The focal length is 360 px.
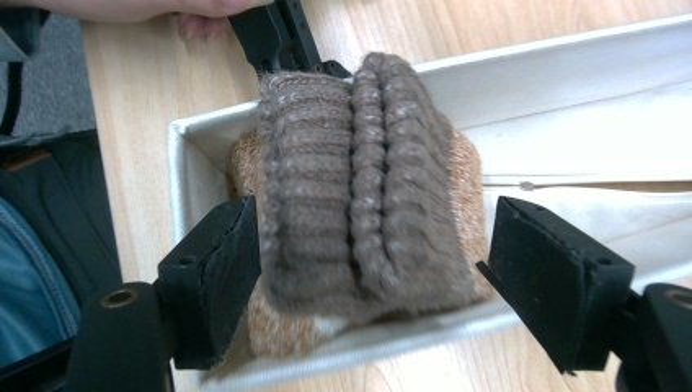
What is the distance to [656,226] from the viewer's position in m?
0.228

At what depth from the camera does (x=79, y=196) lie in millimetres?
292

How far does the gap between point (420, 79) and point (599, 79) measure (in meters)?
0.132

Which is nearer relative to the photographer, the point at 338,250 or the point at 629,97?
the point at 338,250

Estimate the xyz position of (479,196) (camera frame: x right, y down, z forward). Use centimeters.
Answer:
(7.0, 0.1, 18.5)

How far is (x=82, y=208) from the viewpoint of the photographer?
0.288 metres

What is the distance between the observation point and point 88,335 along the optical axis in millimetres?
54

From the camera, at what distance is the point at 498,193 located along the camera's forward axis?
0.230m

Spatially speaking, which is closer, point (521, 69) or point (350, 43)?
point (521, 69)

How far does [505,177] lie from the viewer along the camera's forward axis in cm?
23.2

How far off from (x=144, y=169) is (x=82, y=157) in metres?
0.142

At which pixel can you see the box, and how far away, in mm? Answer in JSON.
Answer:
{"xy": [572, 56], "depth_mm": 165}

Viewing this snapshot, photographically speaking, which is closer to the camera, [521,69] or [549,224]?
[549,224]

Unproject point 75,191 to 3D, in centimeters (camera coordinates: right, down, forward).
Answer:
(-22.5, -0.3, 29.5)

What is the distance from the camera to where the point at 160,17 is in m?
0.244

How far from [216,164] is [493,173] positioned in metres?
0.171

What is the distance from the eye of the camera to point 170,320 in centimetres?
6.6

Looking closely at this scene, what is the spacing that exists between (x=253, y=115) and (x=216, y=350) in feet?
0.307
